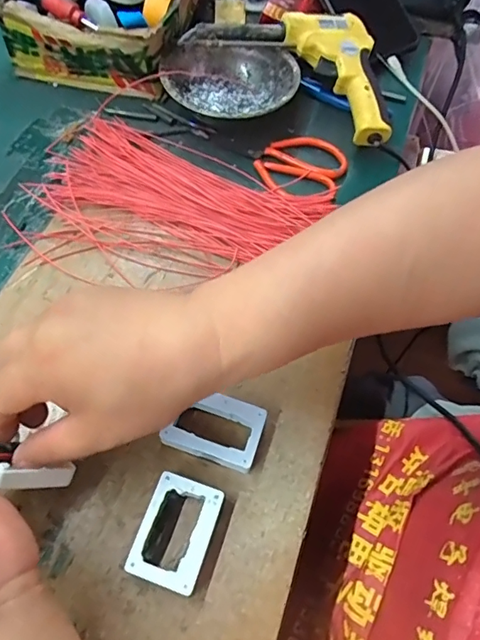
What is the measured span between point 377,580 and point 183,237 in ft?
0.952

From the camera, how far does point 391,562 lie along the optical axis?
0.349 meters

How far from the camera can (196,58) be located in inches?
18.96

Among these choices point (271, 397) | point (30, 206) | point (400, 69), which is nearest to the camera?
point (271, 397)

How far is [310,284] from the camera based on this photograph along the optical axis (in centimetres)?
24.4

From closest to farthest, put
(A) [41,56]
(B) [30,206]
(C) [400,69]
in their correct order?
(B) [30,206] → (A) [41,56] → (C) [400,69]

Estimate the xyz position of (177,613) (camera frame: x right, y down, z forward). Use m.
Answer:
(-0.035, 0.163, 0.275)

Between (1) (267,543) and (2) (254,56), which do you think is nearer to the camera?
(1) (267,543)

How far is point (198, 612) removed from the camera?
0.276 metres

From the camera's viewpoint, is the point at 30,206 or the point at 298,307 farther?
the point at 30,206

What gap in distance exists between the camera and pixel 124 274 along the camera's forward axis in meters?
0.379

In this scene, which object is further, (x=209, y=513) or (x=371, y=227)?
(x=209, y=513)

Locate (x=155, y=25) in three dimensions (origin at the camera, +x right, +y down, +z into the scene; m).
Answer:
(-0.076, -0.264, 0.432)

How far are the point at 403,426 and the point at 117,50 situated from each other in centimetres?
42.0

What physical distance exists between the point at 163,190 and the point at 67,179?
81 mm

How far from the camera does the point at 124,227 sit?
39.6 cm

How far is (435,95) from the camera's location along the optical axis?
2.070 feet

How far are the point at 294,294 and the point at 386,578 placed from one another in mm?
229

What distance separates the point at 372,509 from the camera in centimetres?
38.8

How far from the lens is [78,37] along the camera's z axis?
0.433m

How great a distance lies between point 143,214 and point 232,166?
0.096 m

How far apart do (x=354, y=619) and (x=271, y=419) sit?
14.7cm

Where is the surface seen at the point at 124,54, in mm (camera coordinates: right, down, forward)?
(-106, -242, 439)
